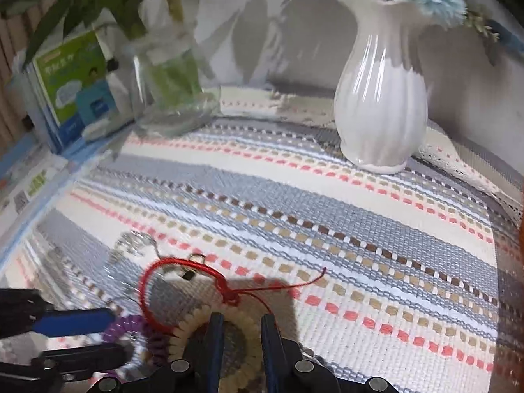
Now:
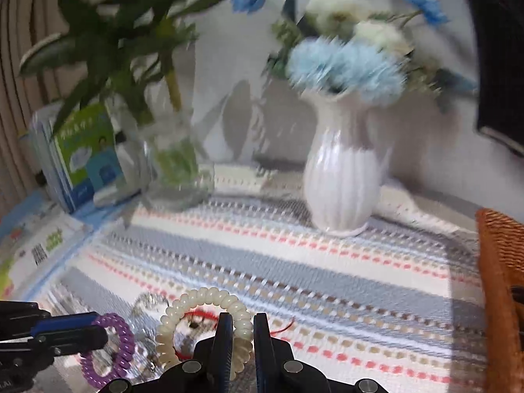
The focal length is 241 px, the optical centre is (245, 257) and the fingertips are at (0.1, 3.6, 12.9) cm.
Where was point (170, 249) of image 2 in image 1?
[163, 178]
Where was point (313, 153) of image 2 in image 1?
[350, 69]
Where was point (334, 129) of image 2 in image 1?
[379, 43]
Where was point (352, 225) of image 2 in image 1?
[393, 160]
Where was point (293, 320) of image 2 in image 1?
[323, 272]
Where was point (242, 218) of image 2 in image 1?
[254, 142]
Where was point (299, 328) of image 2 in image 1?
[332, 284]
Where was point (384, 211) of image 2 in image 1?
[424, 152]
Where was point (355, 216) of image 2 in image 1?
[399, 149]
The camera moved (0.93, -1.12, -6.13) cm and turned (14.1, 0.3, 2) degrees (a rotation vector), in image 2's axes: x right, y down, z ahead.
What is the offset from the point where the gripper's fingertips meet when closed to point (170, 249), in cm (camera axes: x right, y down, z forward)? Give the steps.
In image 1: (163, 178)
Lens distortion: small
Corrected for the turn = (163, 178) rotated by (-14.1, -0.3, -2) degrees = (164, 243)
Shift in x = 164 - 170 = -6 px, too small to triangulate
Depth by eye: about 31.3 cm
Right of the camera: about -10.1 cm
Down from the camera: about -1.0 cm
Offset = (right, down, depth) - fingertips = (-10.1, -1.0, 31.3) - (0.1, 3.6, 12.9) = (-10.2, -4.6, 18.4) cm
If I closed now, would that point be between the fingertips? no
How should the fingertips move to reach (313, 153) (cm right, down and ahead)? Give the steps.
In image 1: (350, 69)
Lens distortion: too large to triangulate
Depth by eye: about 23.9 cm
Right of the camera: about 7.5 cm
Down from the camera: about -11.3 cm
Offset = (right, down, depth) - fingertips = (7.5, -11.3, 23.9) - (0.1, 3.6, 12.9) = (7.4, -14.9, 11.0) cm
If I closed now, would that point be between the fingertips? no
